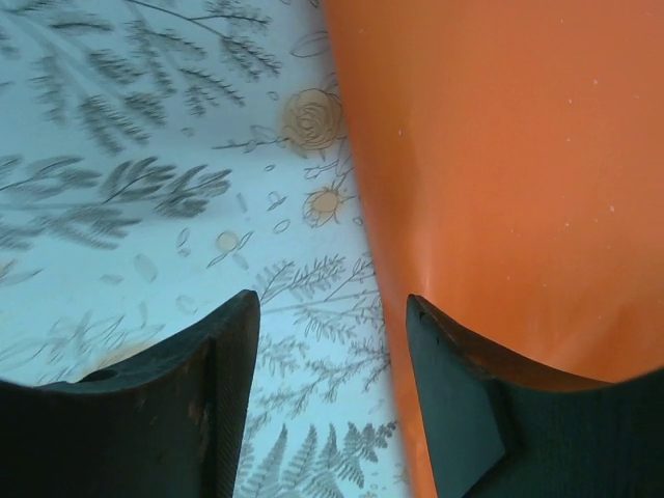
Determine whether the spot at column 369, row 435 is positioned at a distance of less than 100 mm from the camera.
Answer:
No.
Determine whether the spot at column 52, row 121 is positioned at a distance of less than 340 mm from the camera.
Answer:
Yes.
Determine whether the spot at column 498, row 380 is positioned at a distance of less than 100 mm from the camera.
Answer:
Yes.
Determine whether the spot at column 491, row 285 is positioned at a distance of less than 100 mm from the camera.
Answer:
No.
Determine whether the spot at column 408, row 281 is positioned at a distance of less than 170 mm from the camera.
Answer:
No.
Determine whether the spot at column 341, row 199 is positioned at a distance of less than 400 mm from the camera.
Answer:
Yes.
